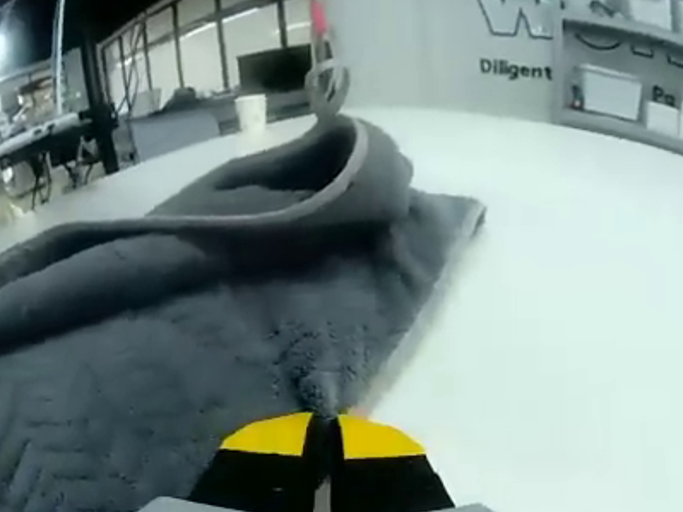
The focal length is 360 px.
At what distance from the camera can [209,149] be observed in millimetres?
622

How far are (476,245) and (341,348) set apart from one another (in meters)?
0.144

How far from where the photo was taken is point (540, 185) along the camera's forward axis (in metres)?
0.355

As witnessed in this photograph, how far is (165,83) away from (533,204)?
556.3 centimetres

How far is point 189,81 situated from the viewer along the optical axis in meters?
4.202

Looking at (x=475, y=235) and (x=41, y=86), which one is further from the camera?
(x=41, y=86)

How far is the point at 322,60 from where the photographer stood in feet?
7.915

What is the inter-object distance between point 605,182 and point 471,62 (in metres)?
2.285

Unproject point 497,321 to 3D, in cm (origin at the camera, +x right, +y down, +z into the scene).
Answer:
(8.0, 3.3, 17.2)

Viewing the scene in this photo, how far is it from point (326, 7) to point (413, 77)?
0.886 metres

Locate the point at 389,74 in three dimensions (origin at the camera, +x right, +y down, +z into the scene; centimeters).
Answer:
(37.9, -135.2, 244.6)

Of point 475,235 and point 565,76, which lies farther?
point 565,76

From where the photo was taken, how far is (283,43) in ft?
10.929

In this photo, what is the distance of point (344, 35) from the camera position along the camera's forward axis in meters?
2.388

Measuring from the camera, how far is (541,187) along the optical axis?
0.351 meters

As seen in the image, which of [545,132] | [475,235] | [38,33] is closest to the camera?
[475,235]

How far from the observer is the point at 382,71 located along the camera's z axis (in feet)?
8.016
